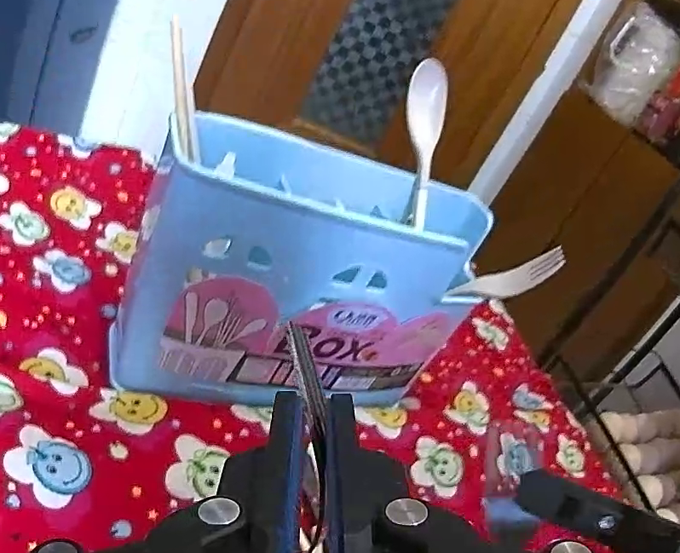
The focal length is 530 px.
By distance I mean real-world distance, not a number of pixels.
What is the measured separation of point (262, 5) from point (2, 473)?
1326 mm

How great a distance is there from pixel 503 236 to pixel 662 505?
3.236 ft

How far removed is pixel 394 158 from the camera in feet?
5.023

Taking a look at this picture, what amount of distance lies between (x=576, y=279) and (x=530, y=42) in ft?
2.380

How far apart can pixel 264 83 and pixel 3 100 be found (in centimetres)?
72.5

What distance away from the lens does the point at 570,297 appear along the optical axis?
3.453 feet

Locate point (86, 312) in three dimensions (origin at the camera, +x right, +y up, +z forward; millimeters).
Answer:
(-152, -22, 291)

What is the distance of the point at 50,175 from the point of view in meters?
0.364

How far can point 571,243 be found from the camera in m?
1.093

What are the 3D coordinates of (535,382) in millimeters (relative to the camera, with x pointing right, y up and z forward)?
(180, -97, 454)

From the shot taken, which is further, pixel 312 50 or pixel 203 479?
pixel 312 50

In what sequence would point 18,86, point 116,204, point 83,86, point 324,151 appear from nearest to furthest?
point 324,151, point 116,204, point 18,86, point 83,86

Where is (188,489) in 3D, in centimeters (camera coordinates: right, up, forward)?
(-6.9, -9.9, 22.3)

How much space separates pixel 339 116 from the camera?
1447mm

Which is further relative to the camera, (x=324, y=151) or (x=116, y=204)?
(x=116, y=204)

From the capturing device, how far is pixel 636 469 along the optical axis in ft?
1.538

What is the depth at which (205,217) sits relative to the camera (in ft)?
0.673

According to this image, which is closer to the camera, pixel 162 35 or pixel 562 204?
pixel 562 204

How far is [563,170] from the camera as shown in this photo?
119.8 cm

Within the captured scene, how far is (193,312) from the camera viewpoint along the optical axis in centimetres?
23.2

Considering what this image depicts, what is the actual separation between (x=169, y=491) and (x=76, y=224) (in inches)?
8.54

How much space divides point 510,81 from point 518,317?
0.691 m

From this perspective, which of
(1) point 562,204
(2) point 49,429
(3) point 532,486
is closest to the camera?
(3) point 532,486
